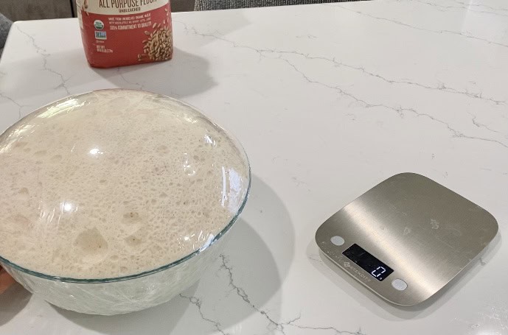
Let's figure out how wide the digital kitchen scale near (405, 238) is. (Unit: centimetres)
About 14.7 cm
